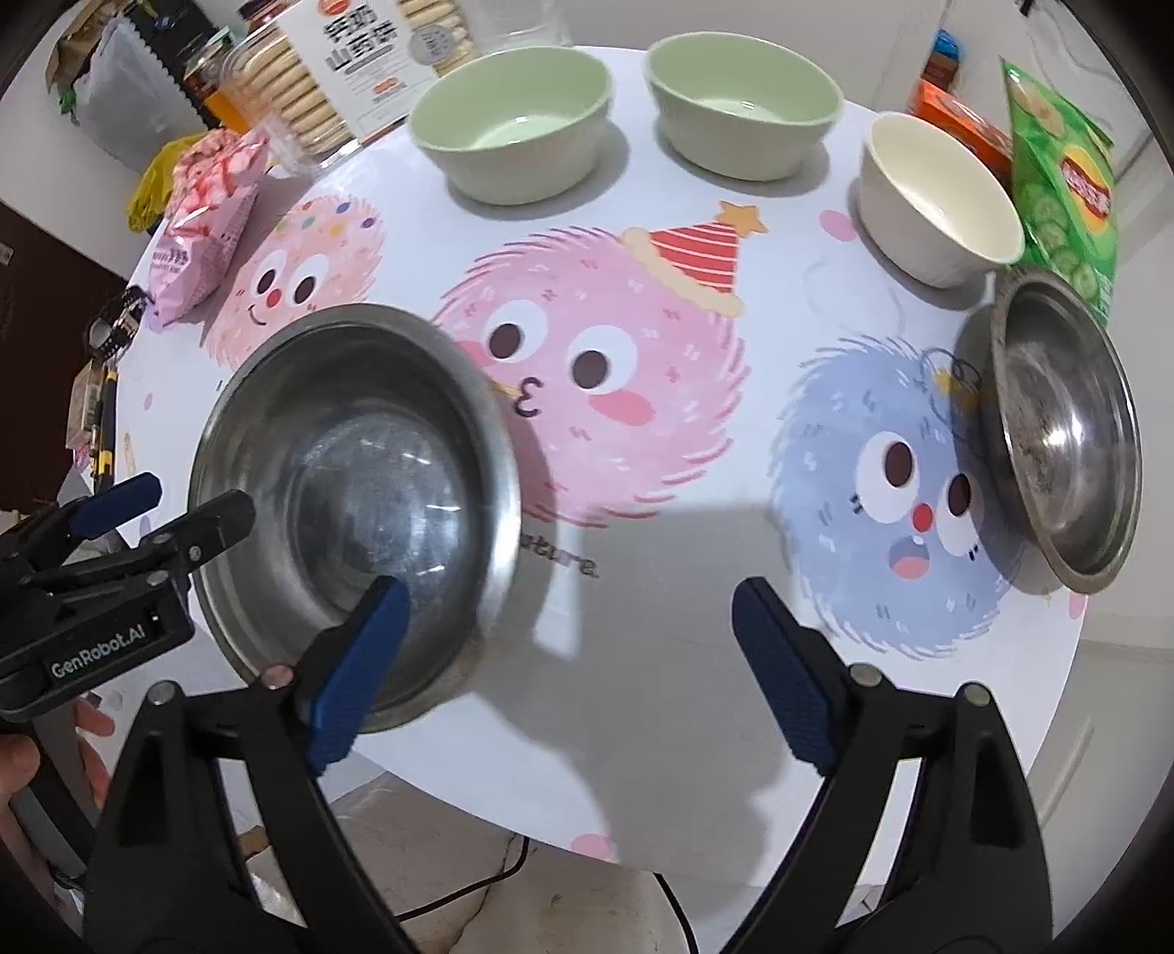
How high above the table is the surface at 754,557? It's 0 mm up.
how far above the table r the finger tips The drop is 67 mm.
